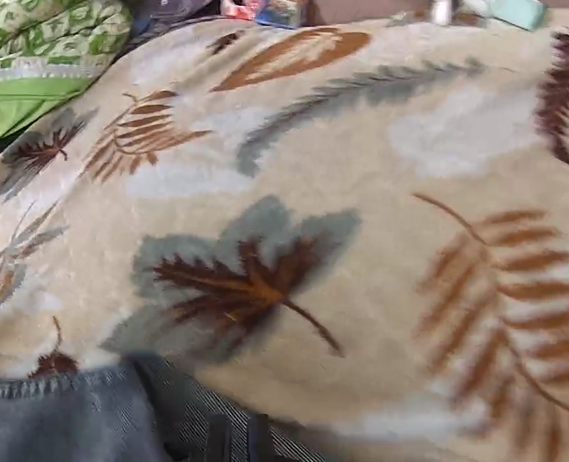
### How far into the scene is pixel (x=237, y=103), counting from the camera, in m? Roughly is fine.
0.36 meters.

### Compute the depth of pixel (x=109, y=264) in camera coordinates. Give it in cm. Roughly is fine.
27 centimeters or so.

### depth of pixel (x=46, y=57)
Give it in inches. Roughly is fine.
The depth is 17 inches.

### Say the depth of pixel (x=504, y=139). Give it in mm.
I'd say 244 millimeters.

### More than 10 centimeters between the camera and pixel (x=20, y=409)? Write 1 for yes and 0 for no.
1

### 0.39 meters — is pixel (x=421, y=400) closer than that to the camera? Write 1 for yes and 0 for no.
1

